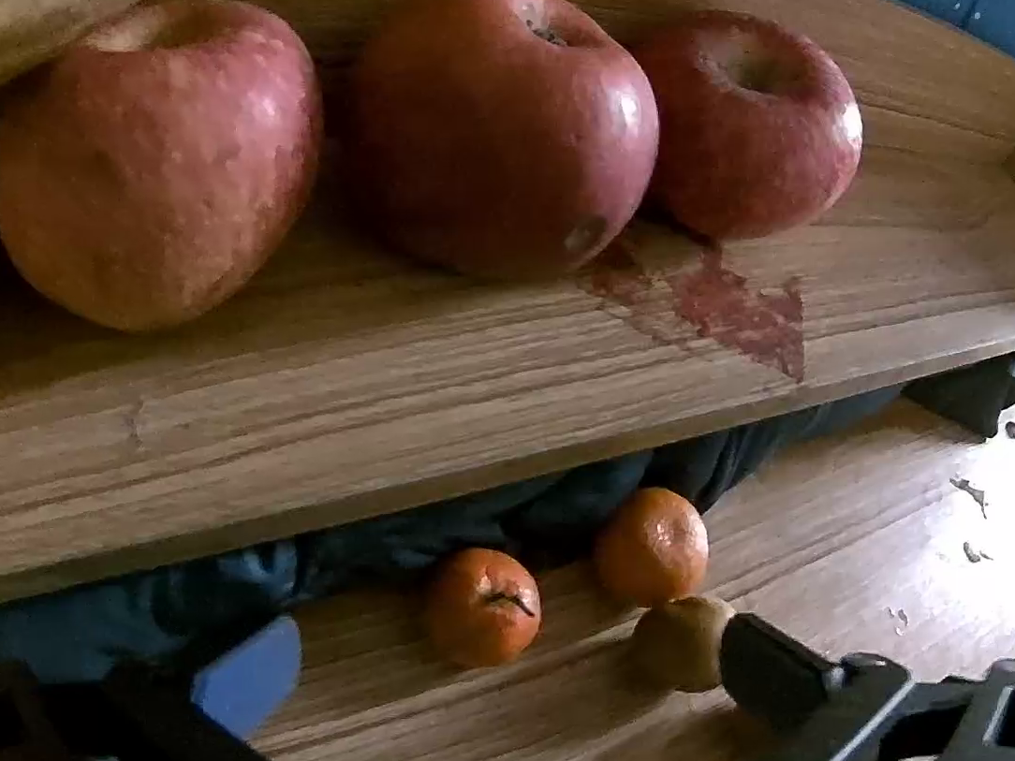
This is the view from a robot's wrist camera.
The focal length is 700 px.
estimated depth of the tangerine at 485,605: 15.6 centimeters
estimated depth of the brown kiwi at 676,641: 16.5 centimeters
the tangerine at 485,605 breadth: 2.8 centimeters
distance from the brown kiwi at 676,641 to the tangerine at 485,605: 4.9 centimeters
